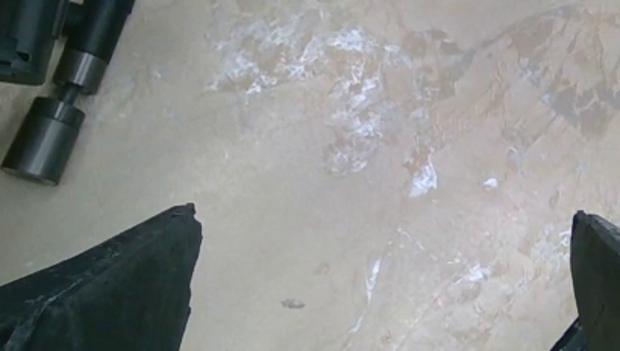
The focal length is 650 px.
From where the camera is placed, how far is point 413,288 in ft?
1.33

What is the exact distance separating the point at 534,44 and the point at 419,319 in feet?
0.68

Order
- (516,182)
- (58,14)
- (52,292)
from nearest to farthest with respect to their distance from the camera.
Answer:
1. (52,292)
2. (58,14)
3. (516,182)

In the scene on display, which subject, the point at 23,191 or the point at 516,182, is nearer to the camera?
the point at 23,191

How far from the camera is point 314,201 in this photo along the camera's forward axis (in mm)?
401

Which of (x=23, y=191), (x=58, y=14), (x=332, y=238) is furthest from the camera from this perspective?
(x=332, y=238)

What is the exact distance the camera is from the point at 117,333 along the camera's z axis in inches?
4.49

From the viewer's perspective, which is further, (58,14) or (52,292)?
(58,14)

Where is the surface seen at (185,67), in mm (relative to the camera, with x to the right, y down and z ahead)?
(-71, -64, 395)

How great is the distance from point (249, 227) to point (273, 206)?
0.060 ft

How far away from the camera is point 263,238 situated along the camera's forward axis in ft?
1.29

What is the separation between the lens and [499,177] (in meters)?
0.42

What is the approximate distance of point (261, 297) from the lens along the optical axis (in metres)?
0.39

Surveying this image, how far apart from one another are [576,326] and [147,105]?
1.012 ft

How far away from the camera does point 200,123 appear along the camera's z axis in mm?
393

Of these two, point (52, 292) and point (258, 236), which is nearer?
point (52, 292)

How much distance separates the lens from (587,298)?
5.08 inches

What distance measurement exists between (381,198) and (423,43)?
10.9 cm

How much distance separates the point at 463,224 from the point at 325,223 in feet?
0.30

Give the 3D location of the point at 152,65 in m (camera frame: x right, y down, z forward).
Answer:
(-0.089, -0.064, 0.392)

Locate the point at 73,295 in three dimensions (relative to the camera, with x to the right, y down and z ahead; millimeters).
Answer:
(-33, 17, 100)

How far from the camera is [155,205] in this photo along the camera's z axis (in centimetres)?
38.4

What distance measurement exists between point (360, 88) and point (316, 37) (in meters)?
0.04
